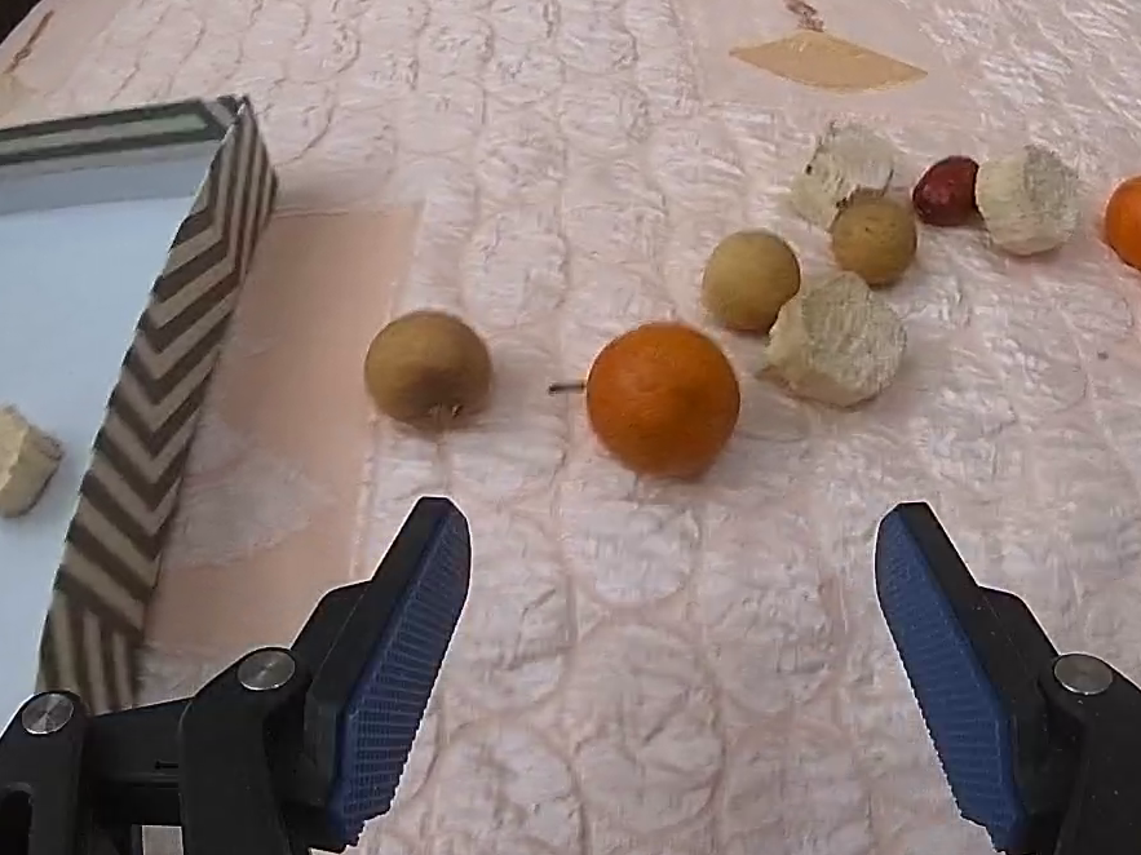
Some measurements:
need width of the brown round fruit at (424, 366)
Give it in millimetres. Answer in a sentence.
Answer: The estimated width of the brown round fruit at (424, 366) is 28 mm.
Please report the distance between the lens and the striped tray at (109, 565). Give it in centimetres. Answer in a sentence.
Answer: In camera coordinates, the striped tray at (109, 565) has a depth of 12.6 cm.
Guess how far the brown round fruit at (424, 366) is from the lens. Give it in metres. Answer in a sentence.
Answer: From the viewpoint of this photo, the brown round fruit at (424, 366) is 0.164 m away.
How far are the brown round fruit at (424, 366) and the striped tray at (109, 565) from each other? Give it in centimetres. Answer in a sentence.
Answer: The distance of the brown round fruit at (424, 366) from the striped tray at (109, 565) is about 8.1 cm.
